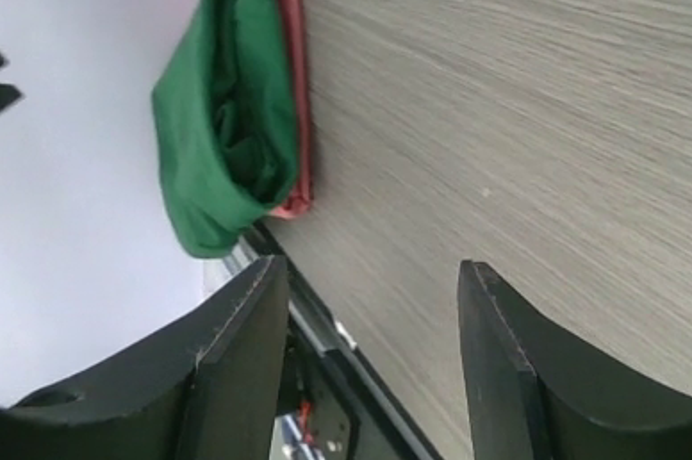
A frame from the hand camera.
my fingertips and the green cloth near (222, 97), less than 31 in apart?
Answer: Yes.
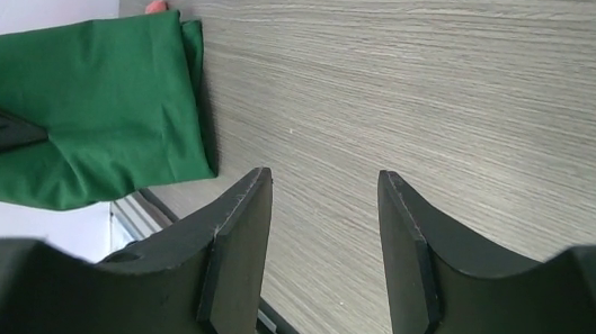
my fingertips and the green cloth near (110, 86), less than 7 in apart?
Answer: No.
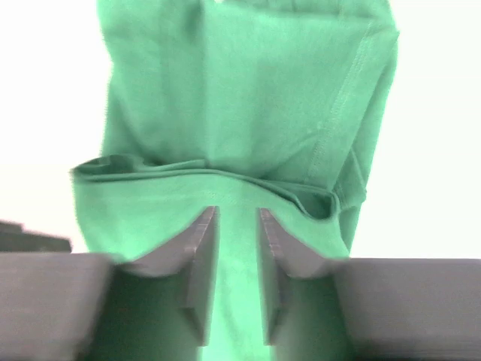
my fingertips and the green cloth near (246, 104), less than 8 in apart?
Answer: Yes.
